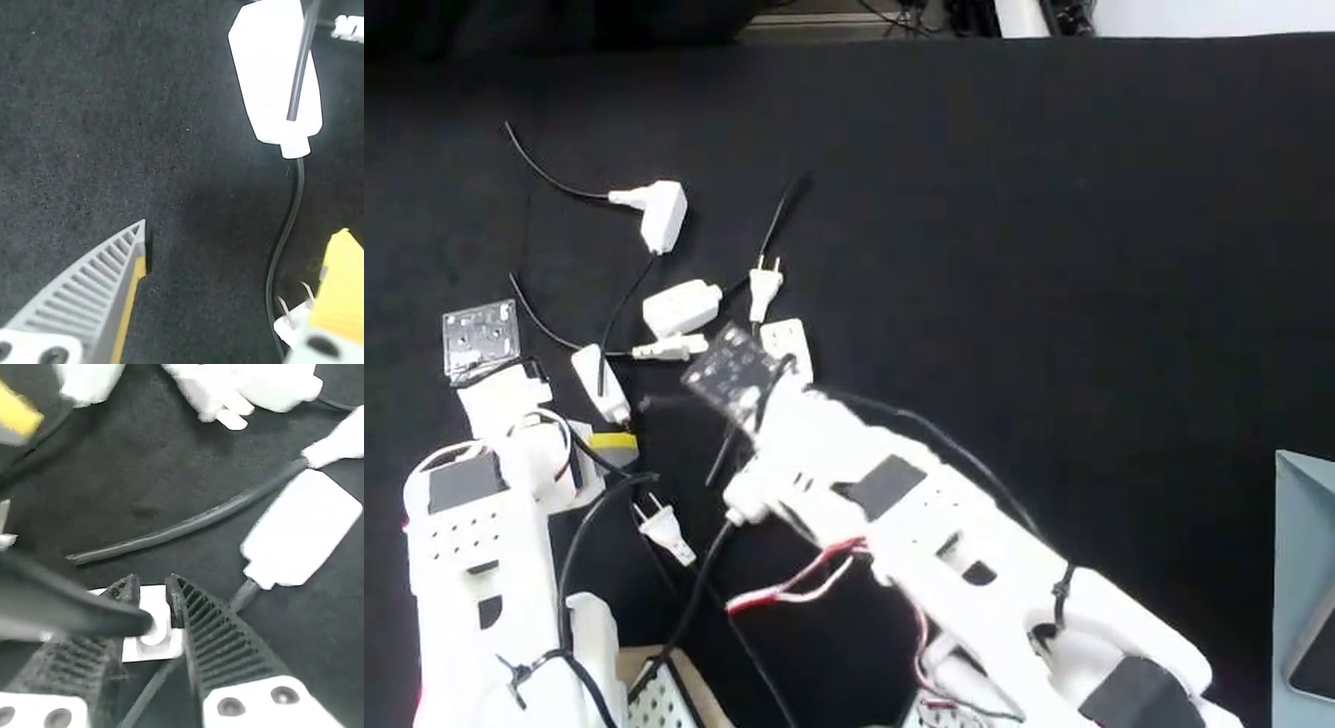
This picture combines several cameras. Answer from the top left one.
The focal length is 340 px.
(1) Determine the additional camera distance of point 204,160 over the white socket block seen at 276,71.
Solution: Around 30mm, I think.
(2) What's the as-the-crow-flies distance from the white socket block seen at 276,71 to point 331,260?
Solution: Roughly 63mm.
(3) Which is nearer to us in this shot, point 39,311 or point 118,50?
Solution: Point 39,311, by the look of it.
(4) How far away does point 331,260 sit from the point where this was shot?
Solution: 100mm, roughly.
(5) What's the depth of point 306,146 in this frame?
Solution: That's 132mm.
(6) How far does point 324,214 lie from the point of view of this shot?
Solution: Its depth is about 153mm.
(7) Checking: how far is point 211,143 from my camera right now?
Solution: 148mm from the camera.
